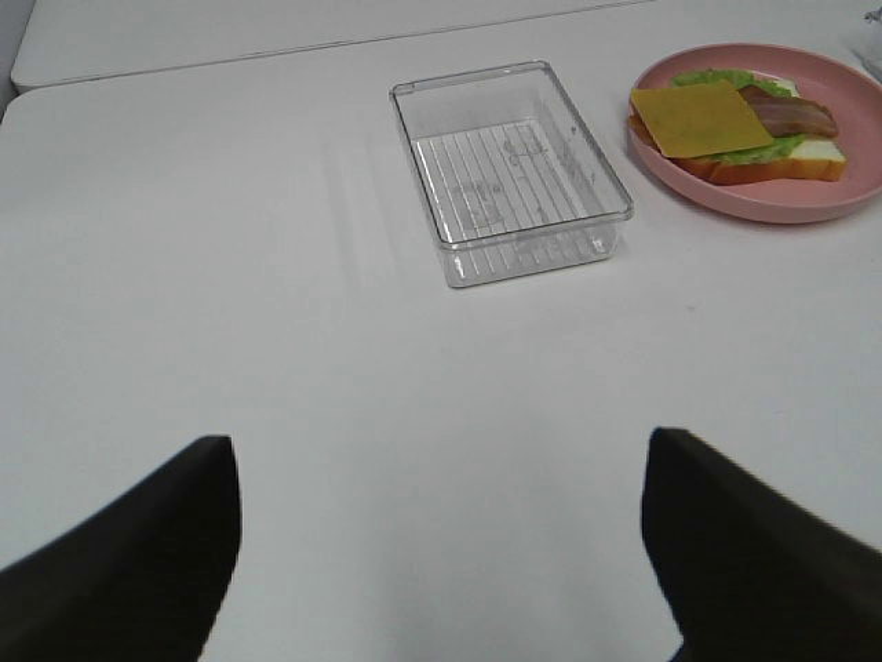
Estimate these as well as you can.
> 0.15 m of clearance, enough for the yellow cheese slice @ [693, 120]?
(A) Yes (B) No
(A)
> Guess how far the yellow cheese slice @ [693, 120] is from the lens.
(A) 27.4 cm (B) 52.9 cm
(B)
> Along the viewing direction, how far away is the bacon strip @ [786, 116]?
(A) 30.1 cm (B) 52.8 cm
(B)
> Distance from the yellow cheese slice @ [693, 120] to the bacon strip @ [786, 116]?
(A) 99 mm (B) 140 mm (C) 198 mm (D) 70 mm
(D)
